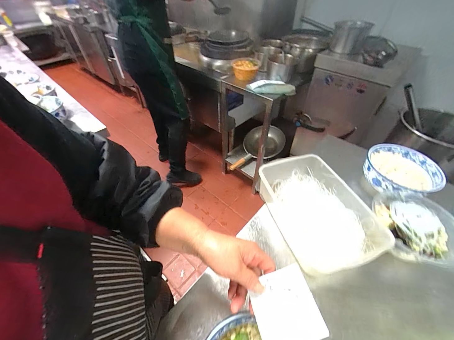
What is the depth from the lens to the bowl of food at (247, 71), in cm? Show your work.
Edge pixels: (231, 65), (259, 65)
Actual span parallel to the image plane ≈ 16.5 cm
Span in pixels = 259 − 231 = 28 px
Focal length ≈ 190 px
Depth = focal length × actual span / span in pixels = 190 × 16.5 / 28 = 112.0 cm
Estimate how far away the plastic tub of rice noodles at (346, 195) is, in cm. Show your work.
Edge pixels: (292, 156), (355, 267)
Actual span parallel to the image plane ≈ 31.7 cm
Span in pixels = √((355 − 292)² + (267 − 156)²) = 128 px
Depth = focal length × actual span / span in pixels = 190 × 31.7 / 128 = 47.1 cm
